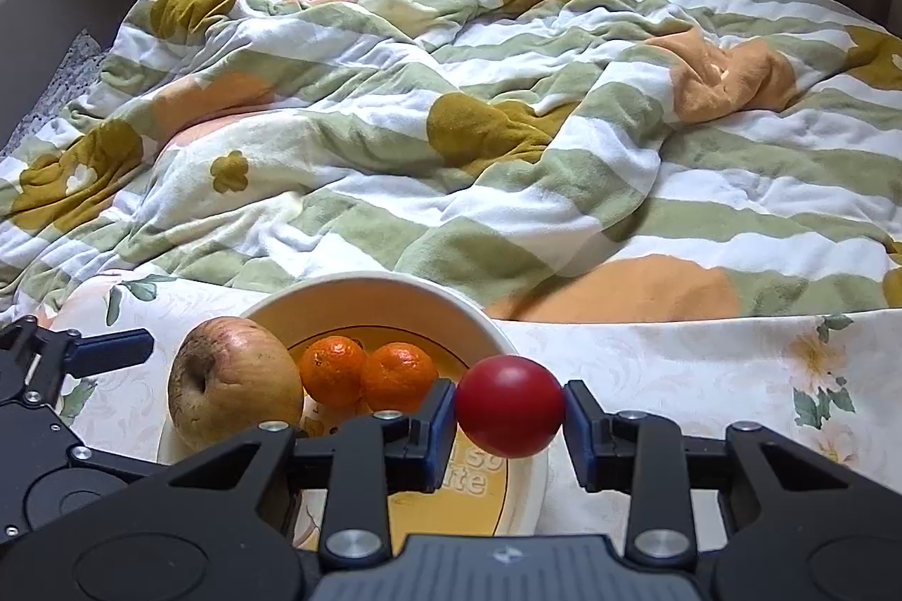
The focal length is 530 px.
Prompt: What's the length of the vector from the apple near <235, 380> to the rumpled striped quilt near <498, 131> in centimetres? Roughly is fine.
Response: Best guess: 46cm.

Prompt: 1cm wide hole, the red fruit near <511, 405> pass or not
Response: No

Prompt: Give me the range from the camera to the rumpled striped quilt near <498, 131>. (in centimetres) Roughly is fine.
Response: Estimated at 60cm.

